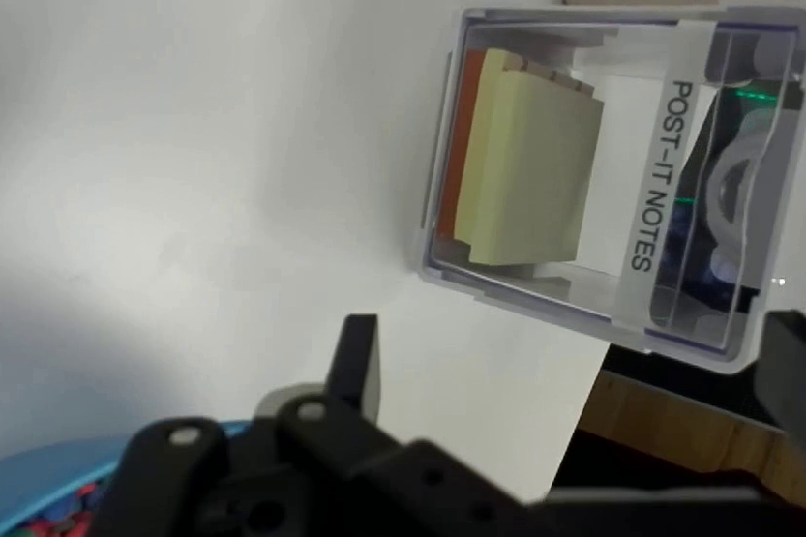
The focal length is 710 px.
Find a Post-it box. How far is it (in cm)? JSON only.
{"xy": [596, 228], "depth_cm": 42.6}
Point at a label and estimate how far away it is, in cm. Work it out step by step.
Pixel: (695, 32)
Endpoints: (630, 327), (699, 21)
Size in pixels = √((699 − 630)² + (327 − 21)²) = 314 px
True size ≈ 10.3 cm
Depth = focal length × true size / size in pixels = 710 × 10.3 / 314 = 23.3 cm
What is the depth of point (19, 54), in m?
0.17
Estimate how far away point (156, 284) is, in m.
0.21
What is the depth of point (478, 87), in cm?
28.5
